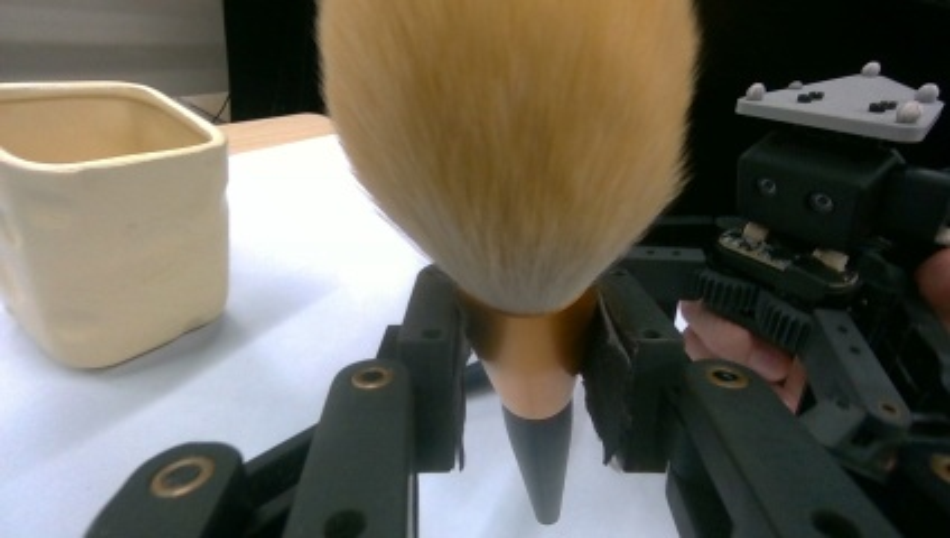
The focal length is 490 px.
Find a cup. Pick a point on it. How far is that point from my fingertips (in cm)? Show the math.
Where the fingertips would meet: at (516, 301), depth ≈ 11.4 cm
Cup: at (106, 211), depth ≈ 18.8 cm
Forward = object depth − fingertip depth = 18.8 − 11.4 = 7.4 cm
Right of the fingertips ≈ -15.4 cm
Down from the fingertips ≈ -3.0 cm
Straight-line distance = √(forward² + right² + down²) = √(7.4² + (-15.4)² + (-3.0)²) = 17.3 cm
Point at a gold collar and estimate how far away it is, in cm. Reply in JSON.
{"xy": [527, 346], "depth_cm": 8.7}
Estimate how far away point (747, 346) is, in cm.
18.6
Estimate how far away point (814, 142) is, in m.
0.170
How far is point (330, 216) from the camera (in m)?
0.397
